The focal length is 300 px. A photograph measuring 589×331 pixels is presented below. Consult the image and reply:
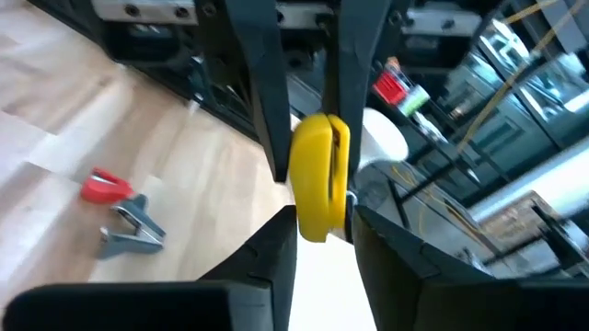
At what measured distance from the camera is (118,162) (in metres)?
0.306

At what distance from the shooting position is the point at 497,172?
4078 mm

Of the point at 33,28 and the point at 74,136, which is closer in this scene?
the point at 74,136

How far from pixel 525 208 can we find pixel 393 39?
4.637 meters

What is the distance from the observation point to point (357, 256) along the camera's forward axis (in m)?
0.097

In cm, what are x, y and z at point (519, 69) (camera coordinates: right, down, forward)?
(245.7, -108.7, 330.1)

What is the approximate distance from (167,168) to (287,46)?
25.4 cm

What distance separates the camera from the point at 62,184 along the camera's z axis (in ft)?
0.838

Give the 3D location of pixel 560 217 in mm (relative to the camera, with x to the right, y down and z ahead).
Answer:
(2535, 502, 2874)

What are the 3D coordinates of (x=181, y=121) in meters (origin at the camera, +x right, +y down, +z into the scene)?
(-0.165, -0.062, 0.414)

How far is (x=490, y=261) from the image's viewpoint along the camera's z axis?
3396 mm

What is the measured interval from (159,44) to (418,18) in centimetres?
12.4

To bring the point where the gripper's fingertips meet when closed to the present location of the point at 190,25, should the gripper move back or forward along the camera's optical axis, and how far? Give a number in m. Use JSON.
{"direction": "forward", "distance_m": 0.028}

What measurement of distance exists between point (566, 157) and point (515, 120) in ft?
2.389

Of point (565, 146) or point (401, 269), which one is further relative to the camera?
point (565, 146)

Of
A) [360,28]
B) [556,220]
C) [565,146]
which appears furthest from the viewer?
[565,146]

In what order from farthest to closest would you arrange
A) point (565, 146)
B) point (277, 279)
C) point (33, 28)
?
point (565, 146) > point (33, 28) > point (277, 279)

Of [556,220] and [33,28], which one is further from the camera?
[556,220]

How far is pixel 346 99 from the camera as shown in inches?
3.75

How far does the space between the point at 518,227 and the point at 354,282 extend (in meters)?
4.304

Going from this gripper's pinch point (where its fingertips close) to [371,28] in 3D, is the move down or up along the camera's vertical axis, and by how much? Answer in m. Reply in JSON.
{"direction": "up", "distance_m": 0.068}

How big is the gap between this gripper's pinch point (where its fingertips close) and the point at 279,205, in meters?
0.336

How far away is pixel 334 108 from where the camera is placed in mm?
96

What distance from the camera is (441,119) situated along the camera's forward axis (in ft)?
12.144

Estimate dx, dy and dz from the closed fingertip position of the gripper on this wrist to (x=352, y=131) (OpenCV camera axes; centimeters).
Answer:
(0.5, -2.9, -1.7)

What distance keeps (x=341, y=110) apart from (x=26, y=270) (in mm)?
248

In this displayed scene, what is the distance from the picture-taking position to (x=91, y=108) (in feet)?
1.071
